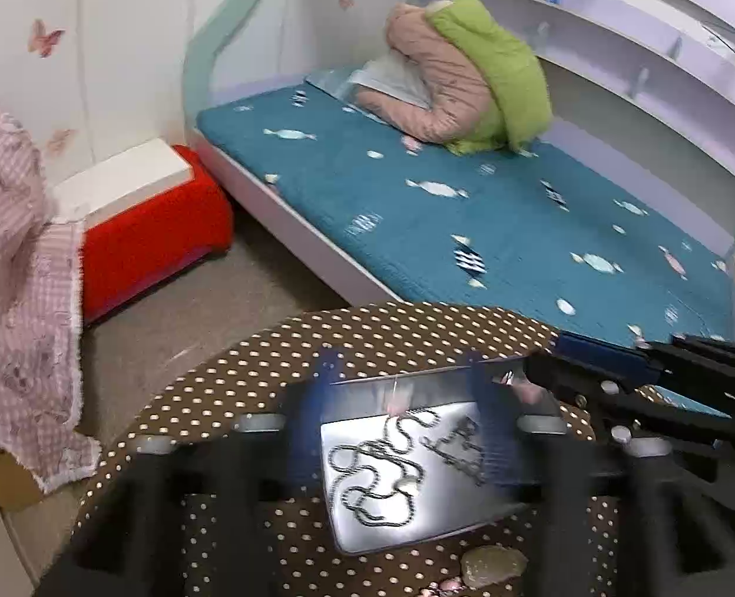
(1) distance from camera to the point at (x=155, y=201) in inches? Return JSON.
Solution: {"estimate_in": 35.8}
(2) Estimate how far from the lens the point at (x=296, y=306) is. (Unit: inches) Return JSON.
Solution: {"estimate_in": 46.5}
(3) Which lies at a shorter distance from the camera: the point at (x=677, y=191) or the point at (x=301, y=541)? Return JSON.
Solution: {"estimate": "point at (x=301, y=541)"}
(4) Compute the depth of the point at (x=264, y=7) in camera coordinates. (Unit: inches) Return JSON.
Solution: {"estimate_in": 38.3}
